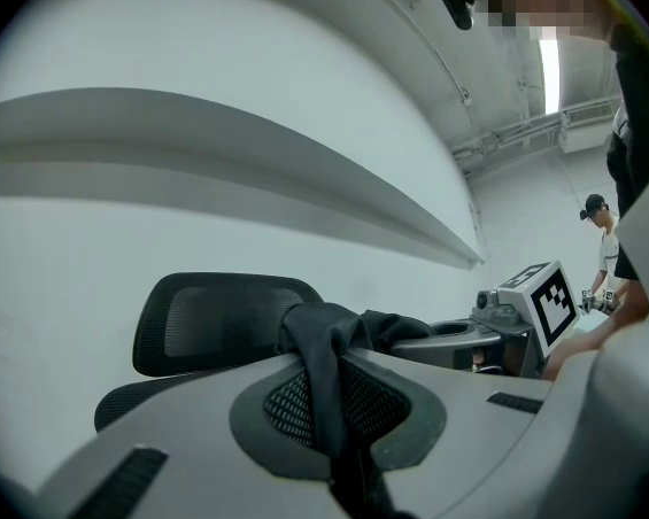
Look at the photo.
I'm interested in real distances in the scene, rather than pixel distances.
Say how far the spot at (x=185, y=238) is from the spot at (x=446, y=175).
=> approximately 169.1 centimetres
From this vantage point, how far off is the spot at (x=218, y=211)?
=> approximately 32.3 centimetres
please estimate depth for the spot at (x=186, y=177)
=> approximately 28.6 centimetres
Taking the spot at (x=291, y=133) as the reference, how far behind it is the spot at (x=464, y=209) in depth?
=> approximately 116.0 centimetres
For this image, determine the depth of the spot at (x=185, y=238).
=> approximately 27.5 centimetres
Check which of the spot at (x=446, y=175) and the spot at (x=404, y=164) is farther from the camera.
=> the spot at (x=446, y=175)
